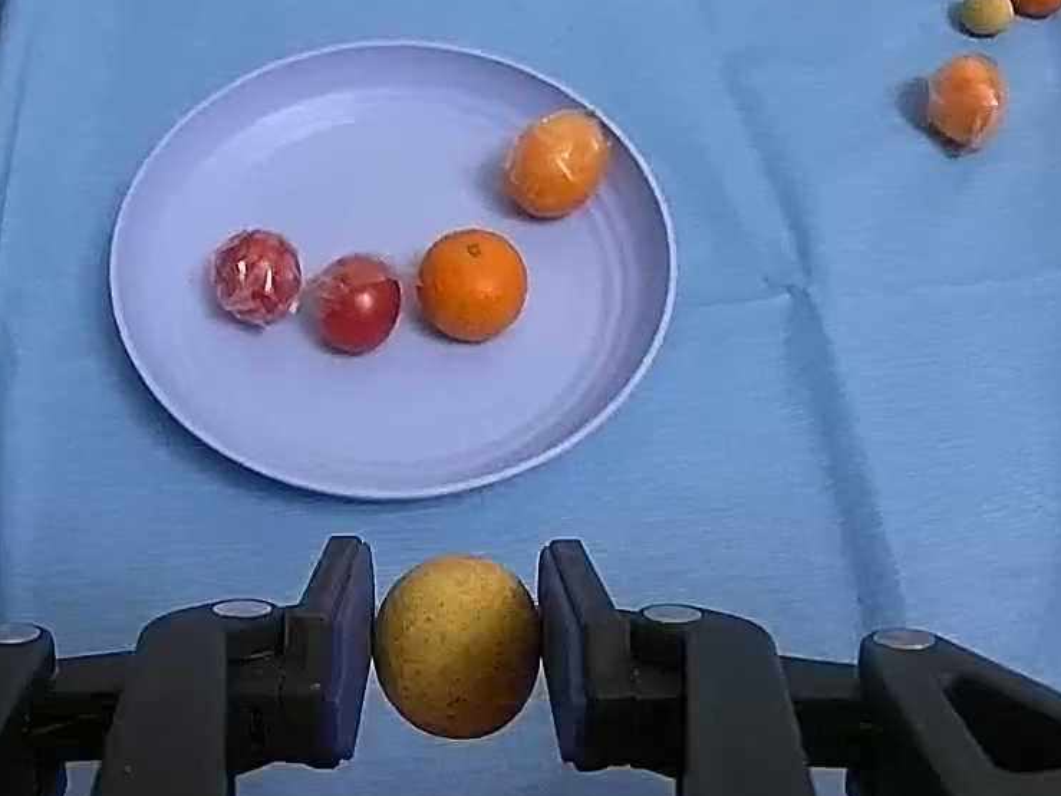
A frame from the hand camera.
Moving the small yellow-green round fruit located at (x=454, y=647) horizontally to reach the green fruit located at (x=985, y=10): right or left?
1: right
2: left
1
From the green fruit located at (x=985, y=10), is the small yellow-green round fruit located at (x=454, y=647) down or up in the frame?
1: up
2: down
2
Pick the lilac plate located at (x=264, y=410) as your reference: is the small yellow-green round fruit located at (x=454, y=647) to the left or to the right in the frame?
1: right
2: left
1
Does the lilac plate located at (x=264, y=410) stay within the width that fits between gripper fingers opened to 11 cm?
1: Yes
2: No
2
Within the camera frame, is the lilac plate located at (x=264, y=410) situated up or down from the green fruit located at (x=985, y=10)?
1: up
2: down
2
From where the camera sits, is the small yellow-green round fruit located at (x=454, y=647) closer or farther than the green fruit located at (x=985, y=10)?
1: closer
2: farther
1
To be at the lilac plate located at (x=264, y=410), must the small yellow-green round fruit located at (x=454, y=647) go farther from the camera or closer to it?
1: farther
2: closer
1
